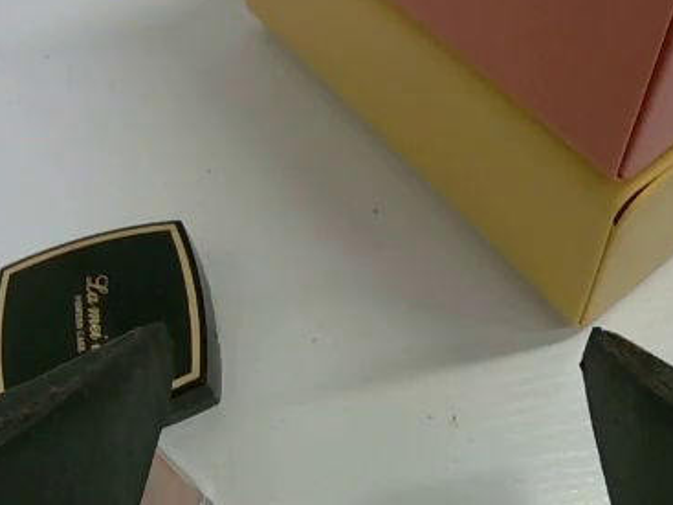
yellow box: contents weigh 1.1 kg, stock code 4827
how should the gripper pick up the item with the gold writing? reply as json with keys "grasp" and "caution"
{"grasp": "close the fingers on two opposite side edges", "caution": "squeeze gently and keep it level so it doesn't pop open or scratch"}
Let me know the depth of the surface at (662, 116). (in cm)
14.3 cm
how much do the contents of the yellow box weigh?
1.1 kg
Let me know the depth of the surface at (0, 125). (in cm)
30.8 cm
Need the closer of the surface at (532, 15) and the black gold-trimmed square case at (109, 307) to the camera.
The surface at (532, 15)
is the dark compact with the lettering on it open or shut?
shut
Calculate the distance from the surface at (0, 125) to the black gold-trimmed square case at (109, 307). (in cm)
12.3 cm
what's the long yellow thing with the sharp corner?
it looks like a yellow box, with something reddish-pink resting on top of it.
